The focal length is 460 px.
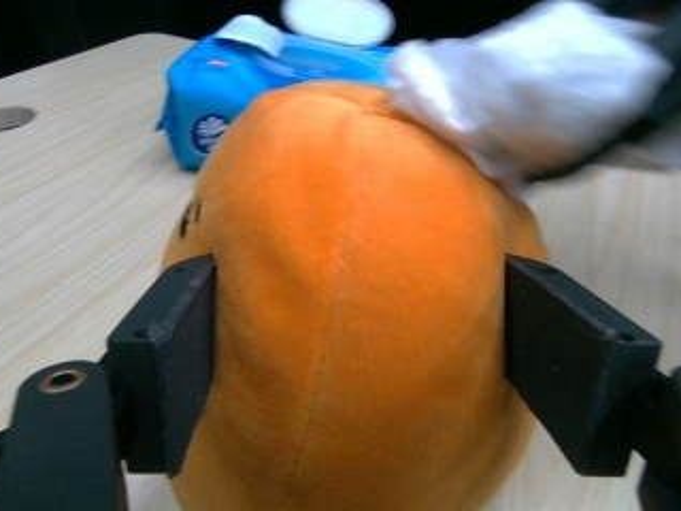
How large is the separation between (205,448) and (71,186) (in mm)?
277

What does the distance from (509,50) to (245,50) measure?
9.86 inches

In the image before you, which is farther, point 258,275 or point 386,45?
point 386,45

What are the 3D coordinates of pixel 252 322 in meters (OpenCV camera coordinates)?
(-0.016, 0.012, 0.082)

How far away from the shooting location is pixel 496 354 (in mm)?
89

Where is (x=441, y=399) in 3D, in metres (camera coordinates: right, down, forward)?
(0.018, 0.025, 0.082)

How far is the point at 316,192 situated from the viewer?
3.16 inches

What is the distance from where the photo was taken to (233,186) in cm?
8.5

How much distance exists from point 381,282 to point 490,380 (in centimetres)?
3.0

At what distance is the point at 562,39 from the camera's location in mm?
87

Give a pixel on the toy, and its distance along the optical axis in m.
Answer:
[345, 320], 0.078 m

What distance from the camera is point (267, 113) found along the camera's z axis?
0.090 meters

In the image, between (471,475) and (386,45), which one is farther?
(386,45)

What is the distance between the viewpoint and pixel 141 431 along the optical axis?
0.215 ft

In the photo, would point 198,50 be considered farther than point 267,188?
Yes

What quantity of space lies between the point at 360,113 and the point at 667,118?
63 mm

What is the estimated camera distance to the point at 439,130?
0.090 metres

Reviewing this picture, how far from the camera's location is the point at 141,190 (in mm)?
302
